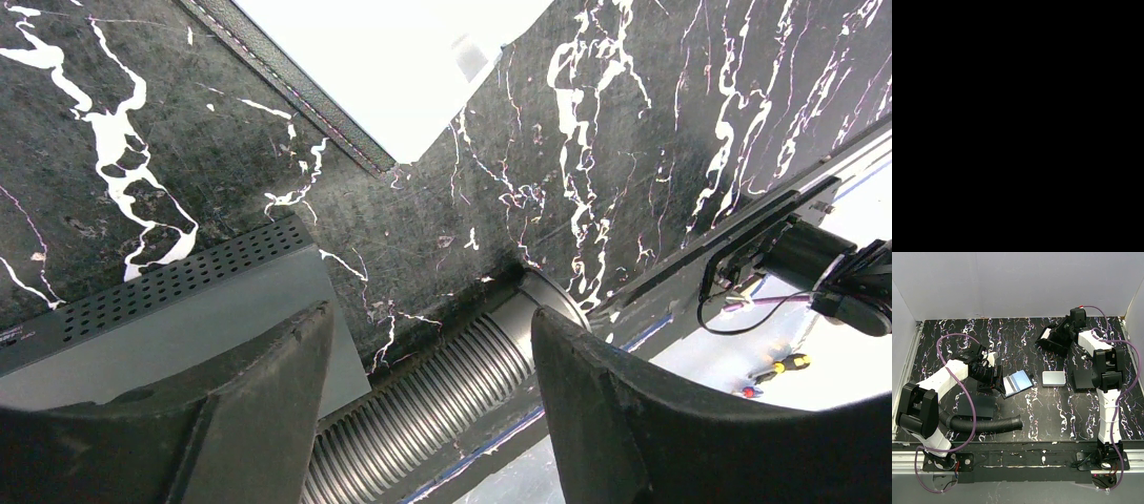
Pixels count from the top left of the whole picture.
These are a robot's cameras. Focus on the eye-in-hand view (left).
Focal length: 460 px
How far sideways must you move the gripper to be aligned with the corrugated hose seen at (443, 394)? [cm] 0.5 cm to the right.
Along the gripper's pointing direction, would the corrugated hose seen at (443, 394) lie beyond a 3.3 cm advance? No.
